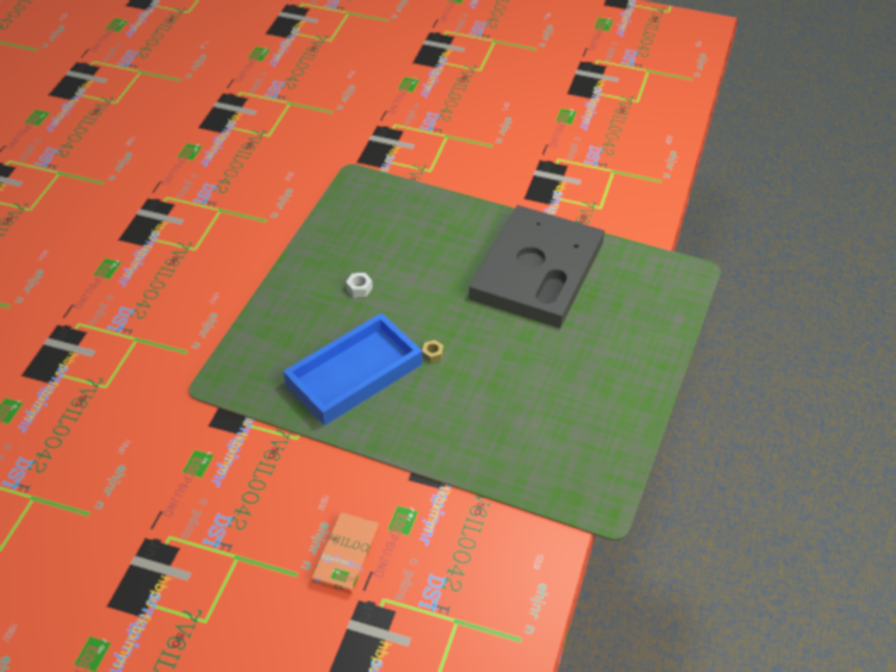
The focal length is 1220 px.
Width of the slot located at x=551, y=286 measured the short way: 1.9 cm
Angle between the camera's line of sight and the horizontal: 49 deg
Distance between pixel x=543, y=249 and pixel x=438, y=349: 14.1 cm
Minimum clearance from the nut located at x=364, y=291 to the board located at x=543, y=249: 8.5 cm
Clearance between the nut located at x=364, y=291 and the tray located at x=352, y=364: 3.8 cm
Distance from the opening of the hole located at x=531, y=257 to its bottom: 0.8 cm
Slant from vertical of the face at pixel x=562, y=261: 90 deg
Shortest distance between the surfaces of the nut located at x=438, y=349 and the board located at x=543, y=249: 6.1 cm
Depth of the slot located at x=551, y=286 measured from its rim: 1.2 cm
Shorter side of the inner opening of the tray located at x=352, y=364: 4.5 cm
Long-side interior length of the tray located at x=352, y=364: 9.0 cm
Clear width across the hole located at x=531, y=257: 2.6 cm
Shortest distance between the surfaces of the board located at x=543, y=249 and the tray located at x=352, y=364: 7.7 cm
